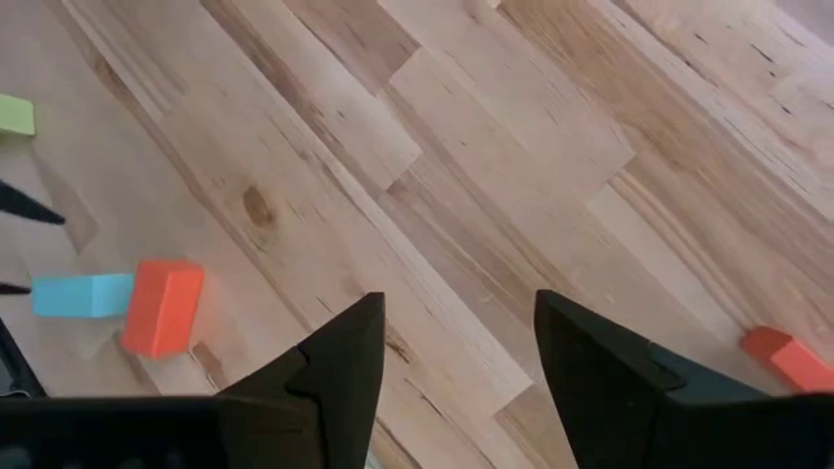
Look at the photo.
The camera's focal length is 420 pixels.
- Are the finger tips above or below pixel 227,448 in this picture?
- above
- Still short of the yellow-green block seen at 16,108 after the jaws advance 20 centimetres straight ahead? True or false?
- true
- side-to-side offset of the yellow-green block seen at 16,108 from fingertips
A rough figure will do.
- left 34 centimetres
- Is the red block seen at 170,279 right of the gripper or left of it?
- left
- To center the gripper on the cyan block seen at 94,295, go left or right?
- left
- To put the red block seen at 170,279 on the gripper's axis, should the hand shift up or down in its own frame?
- down
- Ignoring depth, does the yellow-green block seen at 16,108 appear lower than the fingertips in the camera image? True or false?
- false
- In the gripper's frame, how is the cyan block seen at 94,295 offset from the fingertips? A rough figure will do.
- left 24 centimetres / down 9 centimetres / forward 16 centimetres
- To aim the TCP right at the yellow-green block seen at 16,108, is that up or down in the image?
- up
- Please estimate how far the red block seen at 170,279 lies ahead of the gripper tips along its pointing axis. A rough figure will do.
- 15 centimetres
